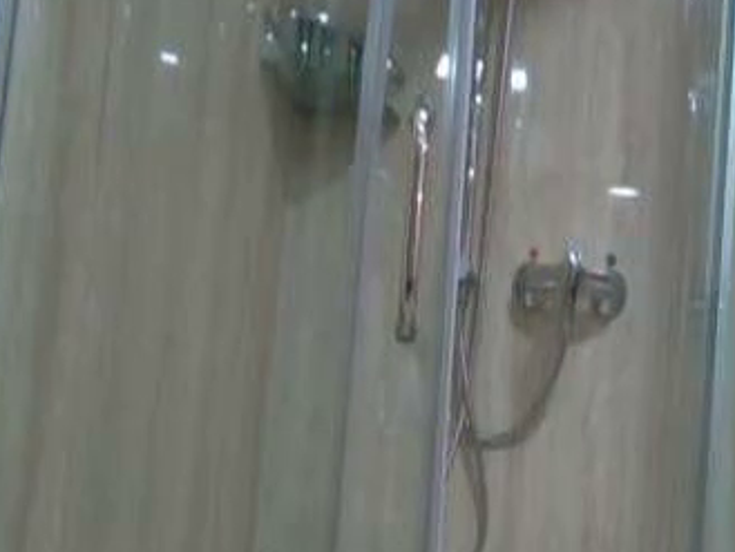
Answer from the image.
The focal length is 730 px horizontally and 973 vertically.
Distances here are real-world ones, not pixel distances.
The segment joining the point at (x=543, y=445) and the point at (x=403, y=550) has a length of 73.4 cm.
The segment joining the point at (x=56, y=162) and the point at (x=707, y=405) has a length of 102.1 cm.
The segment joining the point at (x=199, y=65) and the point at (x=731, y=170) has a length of 86.7 cm.
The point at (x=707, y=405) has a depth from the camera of 118.8 cm.
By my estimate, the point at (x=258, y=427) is 127.4 cm from the camera.
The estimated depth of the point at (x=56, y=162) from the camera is 68.2 cm.
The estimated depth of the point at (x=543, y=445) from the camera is 123.2 cm.
